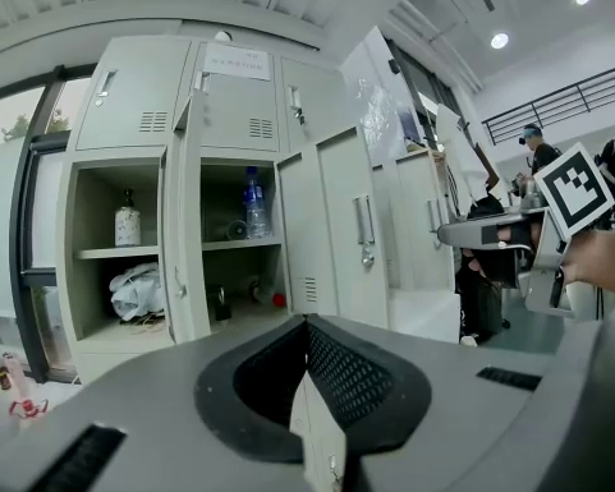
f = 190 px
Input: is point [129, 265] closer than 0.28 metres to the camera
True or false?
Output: False.
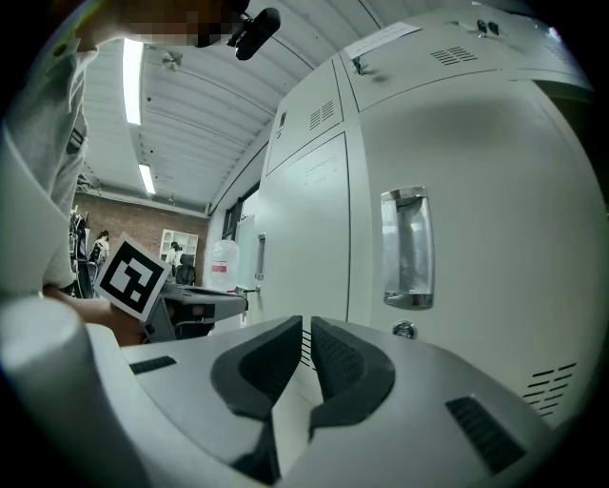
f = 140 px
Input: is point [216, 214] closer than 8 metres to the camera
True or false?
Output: True.
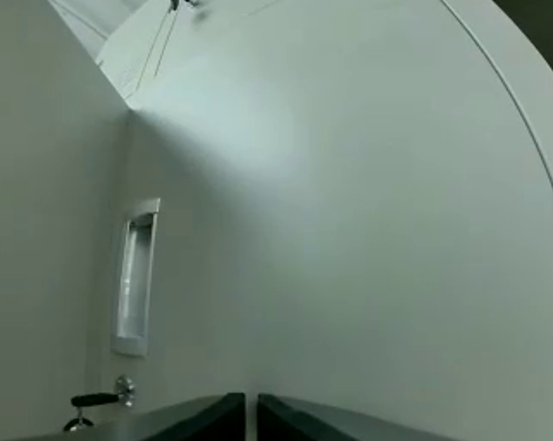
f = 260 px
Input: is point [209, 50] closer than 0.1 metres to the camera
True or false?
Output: False.
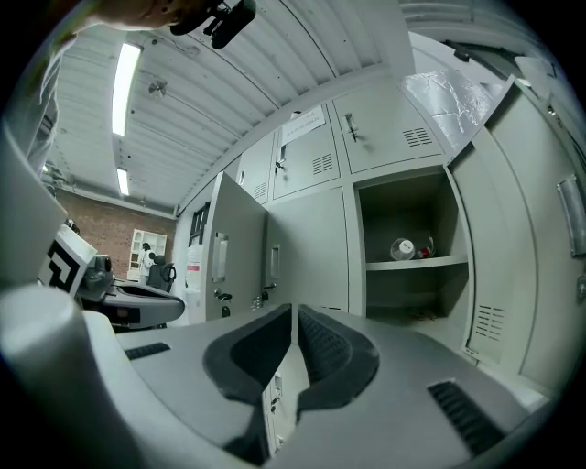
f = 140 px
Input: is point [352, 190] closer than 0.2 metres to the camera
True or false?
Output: False.
